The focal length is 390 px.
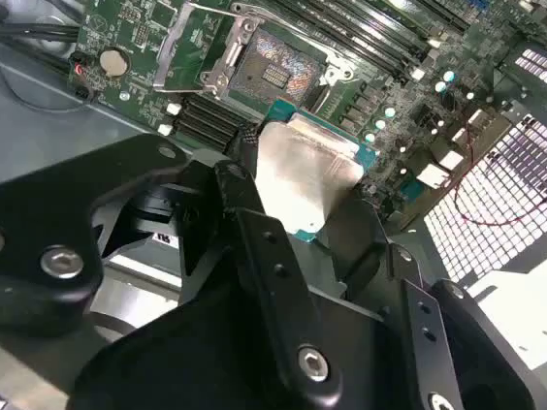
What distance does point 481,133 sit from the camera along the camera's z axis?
300 millimetres

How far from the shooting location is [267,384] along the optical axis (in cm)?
6.1

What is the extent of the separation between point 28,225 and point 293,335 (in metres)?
0.05

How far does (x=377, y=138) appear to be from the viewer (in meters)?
0.32

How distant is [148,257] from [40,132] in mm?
126

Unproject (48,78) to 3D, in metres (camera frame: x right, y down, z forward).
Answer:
(-0.180, -0.100, 0.302)

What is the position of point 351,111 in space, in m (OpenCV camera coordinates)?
(0.062, -0.074, 0.305)

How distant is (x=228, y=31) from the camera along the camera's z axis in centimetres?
27.6

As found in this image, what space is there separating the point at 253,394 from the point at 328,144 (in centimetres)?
10.0

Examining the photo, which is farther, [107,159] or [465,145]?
[465,145]

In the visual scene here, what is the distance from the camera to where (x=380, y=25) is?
0.27 meters

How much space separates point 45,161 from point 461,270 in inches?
11.33

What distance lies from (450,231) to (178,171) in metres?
0.25

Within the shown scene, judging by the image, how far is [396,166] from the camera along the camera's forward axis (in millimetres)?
339

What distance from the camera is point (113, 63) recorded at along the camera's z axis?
0.941 ft

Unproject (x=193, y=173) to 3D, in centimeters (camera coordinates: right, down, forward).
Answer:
(-2.3, -0.9, 10.9)

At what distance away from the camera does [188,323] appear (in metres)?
0.07

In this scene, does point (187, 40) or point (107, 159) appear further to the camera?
point (187, 40)

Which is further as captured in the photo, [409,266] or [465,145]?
[465,145]

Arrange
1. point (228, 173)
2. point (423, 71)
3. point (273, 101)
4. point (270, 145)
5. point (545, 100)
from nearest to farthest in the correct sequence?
1. point (228, 173)
2. point (270, 145)
3. point (545, 100)
4. point (423, 71)
5. point (273, 101)

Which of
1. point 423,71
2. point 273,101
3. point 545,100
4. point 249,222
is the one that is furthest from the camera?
point 273,101

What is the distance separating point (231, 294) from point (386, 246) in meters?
0.06

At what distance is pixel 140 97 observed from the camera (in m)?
0.31
